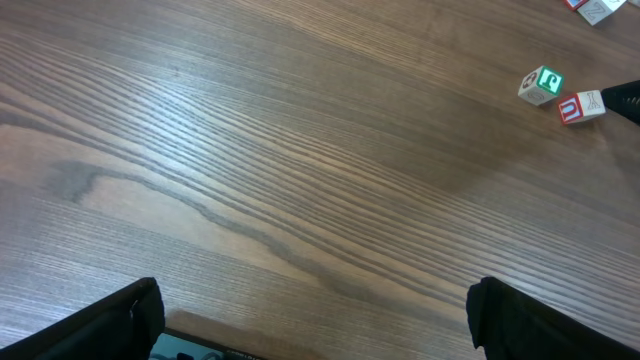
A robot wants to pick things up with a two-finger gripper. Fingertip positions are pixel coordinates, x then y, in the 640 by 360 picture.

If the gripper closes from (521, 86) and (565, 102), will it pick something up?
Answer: No

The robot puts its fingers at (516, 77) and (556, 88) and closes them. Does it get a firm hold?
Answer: Yes

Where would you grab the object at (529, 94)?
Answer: [[520, 73], [552, 101]]

